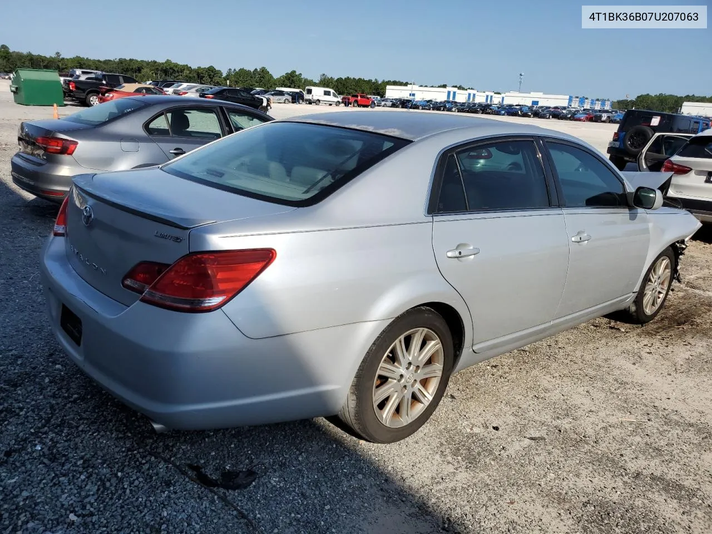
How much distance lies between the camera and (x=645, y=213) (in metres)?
4.36

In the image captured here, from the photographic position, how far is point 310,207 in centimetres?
252

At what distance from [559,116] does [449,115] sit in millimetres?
79460

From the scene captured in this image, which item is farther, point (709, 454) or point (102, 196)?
point (709, 454)

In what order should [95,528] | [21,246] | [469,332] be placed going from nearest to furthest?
[95,528]
[469,332]
[21,246]

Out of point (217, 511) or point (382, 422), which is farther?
point (382, 422)

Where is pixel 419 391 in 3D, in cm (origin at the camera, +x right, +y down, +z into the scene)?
(33, 65, 302)

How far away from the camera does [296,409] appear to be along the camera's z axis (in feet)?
8.26

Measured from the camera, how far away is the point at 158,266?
89.6 inches

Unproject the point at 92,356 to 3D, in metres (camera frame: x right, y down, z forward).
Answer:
(-1.13, 0.39, 2.49)

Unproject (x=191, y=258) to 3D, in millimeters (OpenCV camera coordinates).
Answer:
(-626, -33, 2197)

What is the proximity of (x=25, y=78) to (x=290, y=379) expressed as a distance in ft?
87.2

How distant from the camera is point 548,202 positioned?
3576 millimetres

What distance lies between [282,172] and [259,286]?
3.09ft

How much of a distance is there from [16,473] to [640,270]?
13.8ft

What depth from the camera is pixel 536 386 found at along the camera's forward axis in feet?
12.4

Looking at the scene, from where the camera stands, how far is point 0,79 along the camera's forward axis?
2502 inches

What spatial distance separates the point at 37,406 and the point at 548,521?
2.52 meters

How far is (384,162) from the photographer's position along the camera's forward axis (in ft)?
9.23

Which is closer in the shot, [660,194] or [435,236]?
[435,236]

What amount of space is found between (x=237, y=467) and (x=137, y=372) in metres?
0.71

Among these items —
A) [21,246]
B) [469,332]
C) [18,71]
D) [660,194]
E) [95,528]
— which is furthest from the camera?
[18,71]

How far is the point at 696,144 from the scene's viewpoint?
8.16m
